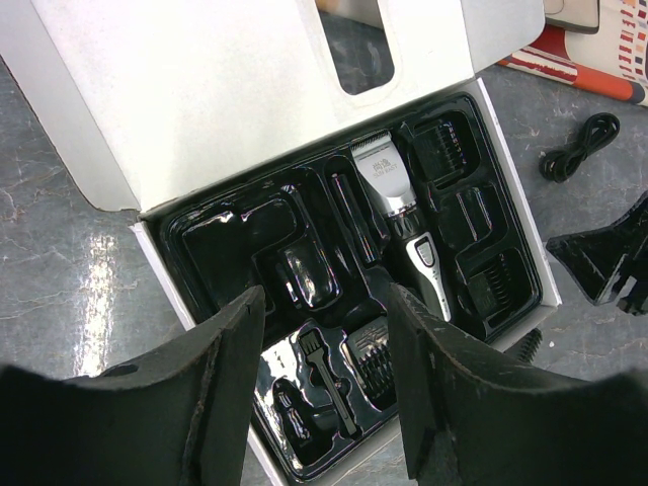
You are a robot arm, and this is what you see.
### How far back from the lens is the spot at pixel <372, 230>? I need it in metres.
About 0.285 m

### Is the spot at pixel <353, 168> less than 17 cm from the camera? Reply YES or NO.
NO

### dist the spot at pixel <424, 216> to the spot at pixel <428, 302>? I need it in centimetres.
About 6.6 cm

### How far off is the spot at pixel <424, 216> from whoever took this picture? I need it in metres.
About 0.307 m

